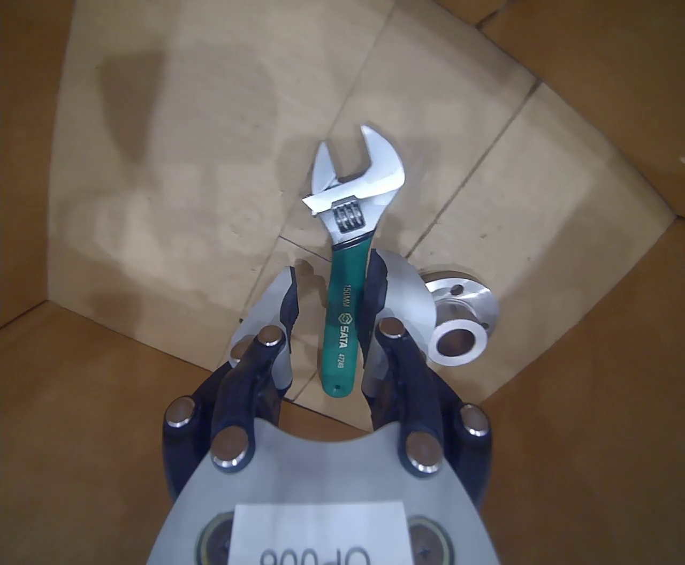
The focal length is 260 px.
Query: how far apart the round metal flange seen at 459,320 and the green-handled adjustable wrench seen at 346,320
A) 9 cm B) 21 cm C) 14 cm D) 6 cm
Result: D
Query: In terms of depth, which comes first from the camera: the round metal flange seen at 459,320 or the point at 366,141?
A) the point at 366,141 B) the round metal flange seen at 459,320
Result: A
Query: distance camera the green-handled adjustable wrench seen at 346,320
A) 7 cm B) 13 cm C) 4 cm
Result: B
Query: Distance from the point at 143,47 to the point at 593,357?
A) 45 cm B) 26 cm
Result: B
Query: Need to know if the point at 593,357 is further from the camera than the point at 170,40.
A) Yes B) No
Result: A
